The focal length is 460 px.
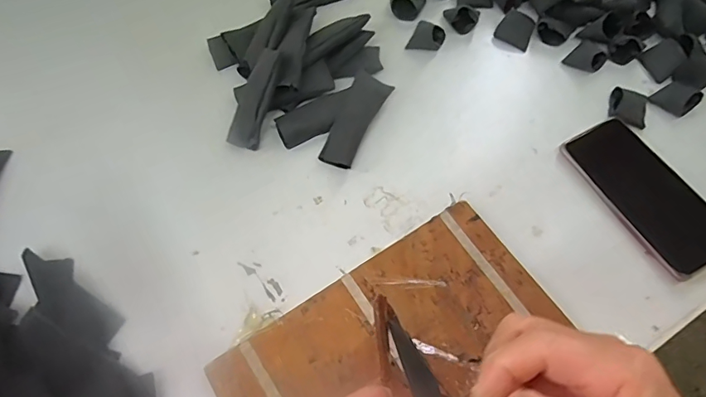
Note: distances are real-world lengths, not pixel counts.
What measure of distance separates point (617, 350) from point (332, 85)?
386mm

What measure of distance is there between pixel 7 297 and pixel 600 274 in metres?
0.529

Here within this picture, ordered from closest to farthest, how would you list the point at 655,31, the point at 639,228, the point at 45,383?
the point at 45,383 → the point at 639,228 → the point at 655,31

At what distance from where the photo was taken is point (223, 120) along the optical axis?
1.635 ft

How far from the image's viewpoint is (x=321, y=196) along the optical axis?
1.508 feet

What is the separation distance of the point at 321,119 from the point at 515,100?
215 mm

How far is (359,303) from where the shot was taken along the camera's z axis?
1.304ft

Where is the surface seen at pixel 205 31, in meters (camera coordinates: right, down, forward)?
(-0.197, -0.222, 0.614)

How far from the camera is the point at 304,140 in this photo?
1.590 ft

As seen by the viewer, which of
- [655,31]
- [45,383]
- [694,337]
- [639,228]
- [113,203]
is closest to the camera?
[45,383]

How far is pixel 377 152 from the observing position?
0.476 metres

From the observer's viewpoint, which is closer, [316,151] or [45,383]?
[45,383]

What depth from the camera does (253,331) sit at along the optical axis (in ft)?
1.290

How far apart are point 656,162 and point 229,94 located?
446mm

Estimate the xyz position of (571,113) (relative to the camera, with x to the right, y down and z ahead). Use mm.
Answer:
(237, -93, 500)

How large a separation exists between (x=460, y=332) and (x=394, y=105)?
0.804 feet

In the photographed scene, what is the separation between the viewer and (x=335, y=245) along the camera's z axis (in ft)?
1.436

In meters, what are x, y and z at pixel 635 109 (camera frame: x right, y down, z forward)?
(0.295, -0.093, 0.482)

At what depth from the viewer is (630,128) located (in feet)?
1.556

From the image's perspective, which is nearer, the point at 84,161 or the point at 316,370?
the point at 316,370

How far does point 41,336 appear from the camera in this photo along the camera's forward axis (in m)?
0.390

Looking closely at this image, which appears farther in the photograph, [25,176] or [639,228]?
[25,176]

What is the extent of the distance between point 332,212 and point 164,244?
0.165 metres
